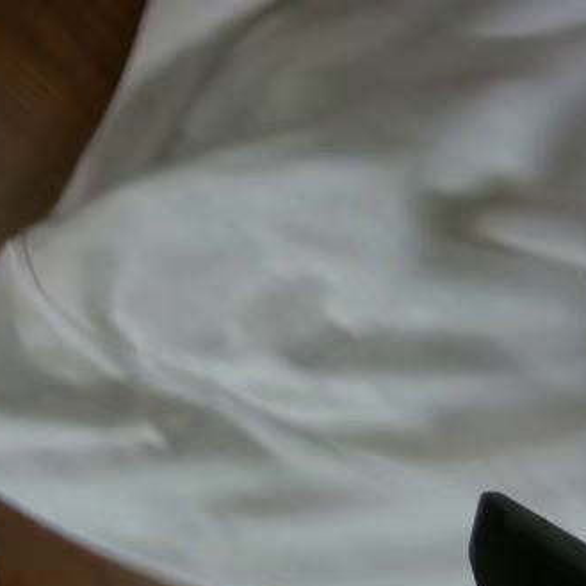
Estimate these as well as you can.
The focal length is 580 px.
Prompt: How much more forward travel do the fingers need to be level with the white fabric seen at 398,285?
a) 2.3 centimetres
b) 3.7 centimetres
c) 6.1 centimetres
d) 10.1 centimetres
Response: d

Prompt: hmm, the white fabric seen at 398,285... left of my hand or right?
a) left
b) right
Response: b

